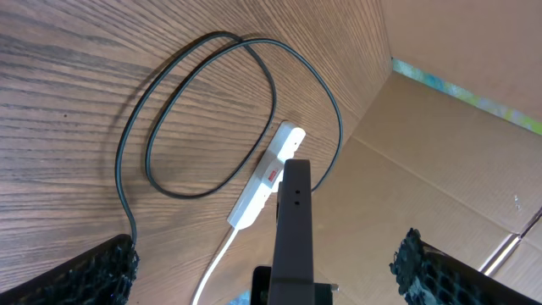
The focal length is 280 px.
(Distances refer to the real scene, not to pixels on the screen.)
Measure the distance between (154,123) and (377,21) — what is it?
1.479ft

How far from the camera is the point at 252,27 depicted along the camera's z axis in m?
0.287

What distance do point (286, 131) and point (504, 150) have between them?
534mm

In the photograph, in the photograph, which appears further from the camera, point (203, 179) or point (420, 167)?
point (420, 167)

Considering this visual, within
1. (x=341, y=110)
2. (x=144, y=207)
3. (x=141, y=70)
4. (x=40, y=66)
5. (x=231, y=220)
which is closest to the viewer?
(x=40, y=66)

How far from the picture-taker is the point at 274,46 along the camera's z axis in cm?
33.0

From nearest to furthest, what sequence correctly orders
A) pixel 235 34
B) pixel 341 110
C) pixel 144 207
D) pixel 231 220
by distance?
pixel 235 34
pixel 144 207
pixel 231 220
pixel 341 110

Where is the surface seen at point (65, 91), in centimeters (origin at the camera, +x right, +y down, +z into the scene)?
(-14.3, -4.3, 18.8)

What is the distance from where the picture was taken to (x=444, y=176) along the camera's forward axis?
26.25 inches

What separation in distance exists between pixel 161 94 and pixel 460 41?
1.579 ft

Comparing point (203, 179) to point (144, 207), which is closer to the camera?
point (144, 207)

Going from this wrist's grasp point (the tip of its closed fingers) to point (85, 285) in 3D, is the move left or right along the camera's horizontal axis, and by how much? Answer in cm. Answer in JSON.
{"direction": "left", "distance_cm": 4.7}

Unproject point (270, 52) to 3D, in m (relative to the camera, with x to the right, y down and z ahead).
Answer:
(-0.002, -0.120, 0.331)

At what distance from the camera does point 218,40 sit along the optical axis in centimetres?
26.3

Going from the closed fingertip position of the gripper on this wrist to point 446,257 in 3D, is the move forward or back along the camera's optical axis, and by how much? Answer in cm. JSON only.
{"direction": "back", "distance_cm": 1.8}

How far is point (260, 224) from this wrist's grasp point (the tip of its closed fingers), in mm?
546

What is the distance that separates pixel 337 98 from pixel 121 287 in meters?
0.534

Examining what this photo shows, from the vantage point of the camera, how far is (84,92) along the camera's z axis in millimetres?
198

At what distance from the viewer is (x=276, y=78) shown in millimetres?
369

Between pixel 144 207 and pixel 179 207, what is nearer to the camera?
pixel 144 207

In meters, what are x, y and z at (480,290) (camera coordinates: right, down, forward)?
(0.048, 0.031, 0.062)

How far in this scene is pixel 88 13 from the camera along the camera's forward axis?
17.5 centimetres

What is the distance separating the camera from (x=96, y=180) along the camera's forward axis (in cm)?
24.5

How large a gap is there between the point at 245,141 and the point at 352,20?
261mm

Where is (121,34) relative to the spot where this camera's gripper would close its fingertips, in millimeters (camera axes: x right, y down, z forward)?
(-107, -119, 100)

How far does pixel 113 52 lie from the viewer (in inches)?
7.81

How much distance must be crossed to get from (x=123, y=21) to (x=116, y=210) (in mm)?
185
